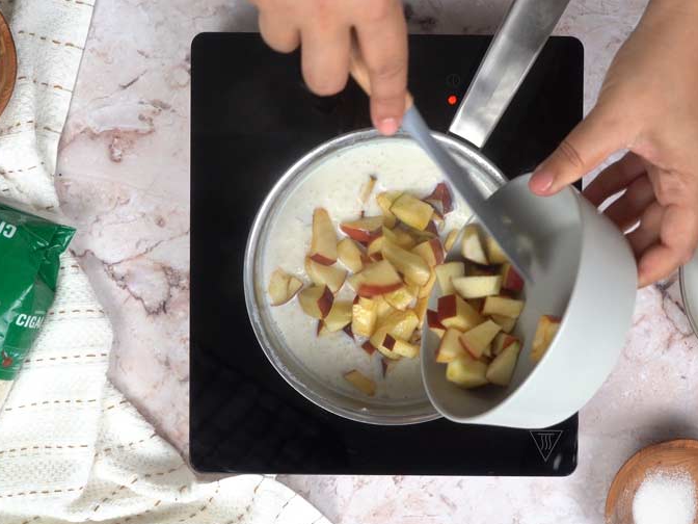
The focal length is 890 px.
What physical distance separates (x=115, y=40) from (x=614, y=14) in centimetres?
62

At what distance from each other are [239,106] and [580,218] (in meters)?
0.47

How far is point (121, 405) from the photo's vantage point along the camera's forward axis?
1124mm

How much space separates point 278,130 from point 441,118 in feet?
0.62

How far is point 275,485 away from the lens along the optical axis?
1122 millimetres

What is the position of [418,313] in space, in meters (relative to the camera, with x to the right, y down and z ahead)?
(0.07, 0.05, 0.95)

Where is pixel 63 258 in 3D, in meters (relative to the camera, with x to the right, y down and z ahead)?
(-0.35, 0.00, 1.11)

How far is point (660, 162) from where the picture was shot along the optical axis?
0.81 m

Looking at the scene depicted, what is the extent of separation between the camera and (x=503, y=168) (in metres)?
1.01

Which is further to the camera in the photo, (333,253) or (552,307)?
(333,253)

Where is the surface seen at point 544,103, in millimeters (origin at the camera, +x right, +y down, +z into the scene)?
(224, -181, 1007)

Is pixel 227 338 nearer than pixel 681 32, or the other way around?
pixel 681 32

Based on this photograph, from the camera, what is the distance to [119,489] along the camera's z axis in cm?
113

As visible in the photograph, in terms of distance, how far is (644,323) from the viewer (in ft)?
3.58

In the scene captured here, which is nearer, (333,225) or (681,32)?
(681,32)

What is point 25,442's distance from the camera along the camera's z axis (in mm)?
1110

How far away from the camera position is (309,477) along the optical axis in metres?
1.13

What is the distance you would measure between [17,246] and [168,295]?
19 centimetres

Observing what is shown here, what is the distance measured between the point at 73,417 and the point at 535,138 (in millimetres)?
648

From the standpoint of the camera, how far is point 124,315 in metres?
1.14

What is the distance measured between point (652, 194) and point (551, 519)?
446 mm
